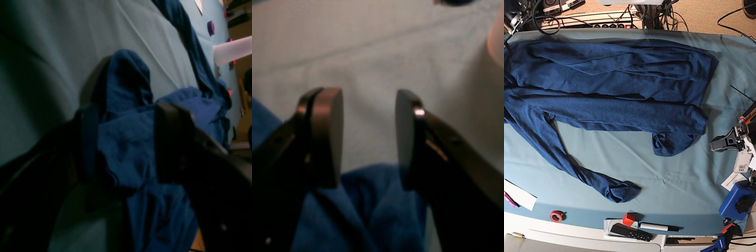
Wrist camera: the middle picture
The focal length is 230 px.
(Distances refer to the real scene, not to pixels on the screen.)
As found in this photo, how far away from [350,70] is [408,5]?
0.109 m

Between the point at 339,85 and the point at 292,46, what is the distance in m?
0.093

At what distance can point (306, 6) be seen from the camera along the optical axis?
0.311 metres

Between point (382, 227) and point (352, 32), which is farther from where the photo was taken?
point (352, 32)

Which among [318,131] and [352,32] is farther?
[352,32]

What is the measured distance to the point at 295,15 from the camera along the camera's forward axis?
30.7cm

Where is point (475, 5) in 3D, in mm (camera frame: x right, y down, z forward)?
(106, -131, 256)

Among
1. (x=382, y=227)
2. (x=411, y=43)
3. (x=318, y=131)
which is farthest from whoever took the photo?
(x=411, y=43)

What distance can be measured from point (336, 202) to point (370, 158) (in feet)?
0.156

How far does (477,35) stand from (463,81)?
0.182 ft

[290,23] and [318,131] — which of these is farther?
[290,23]

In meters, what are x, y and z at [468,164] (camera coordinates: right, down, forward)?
(0.026, 0.011, 0.069)

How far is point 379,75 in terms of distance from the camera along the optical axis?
0.245 metres

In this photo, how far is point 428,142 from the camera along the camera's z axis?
0.084 m

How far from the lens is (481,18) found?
24.8 cm

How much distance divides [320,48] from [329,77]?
0.047m

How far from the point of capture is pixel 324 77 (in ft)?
0.840

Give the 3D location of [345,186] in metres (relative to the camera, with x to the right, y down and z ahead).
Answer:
(-0.028, 0.051, 0.197)

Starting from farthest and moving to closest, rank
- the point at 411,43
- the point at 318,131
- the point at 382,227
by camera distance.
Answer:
the point at 411,43, the point at 382,227, the point at 318,131

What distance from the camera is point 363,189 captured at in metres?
0.192

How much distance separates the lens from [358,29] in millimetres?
277

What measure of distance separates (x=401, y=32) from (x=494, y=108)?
0.129 metres

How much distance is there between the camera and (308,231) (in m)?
0.188
